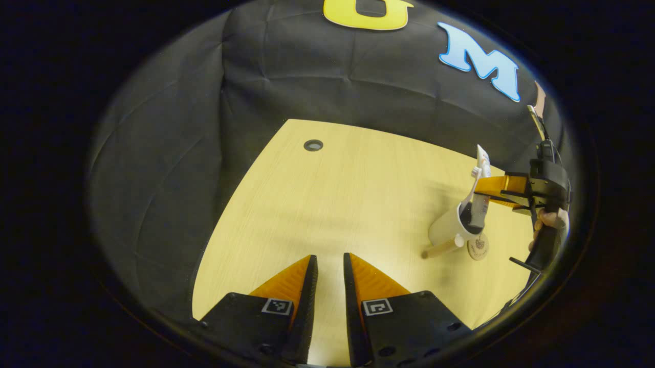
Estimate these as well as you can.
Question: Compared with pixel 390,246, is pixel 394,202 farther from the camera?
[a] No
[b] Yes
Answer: b

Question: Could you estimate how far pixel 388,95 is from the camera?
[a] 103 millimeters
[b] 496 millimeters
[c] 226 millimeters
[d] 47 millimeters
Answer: b

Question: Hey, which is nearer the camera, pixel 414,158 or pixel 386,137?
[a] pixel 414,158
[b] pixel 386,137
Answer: a

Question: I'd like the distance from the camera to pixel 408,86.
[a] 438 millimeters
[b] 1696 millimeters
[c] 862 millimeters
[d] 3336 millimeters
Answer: a

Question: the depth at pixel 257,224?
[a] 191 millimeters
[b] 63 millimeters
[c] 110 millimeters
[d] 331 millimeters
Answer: d

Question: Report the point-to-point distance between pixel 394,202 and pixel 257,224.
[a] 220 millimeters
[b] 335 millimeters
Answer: b

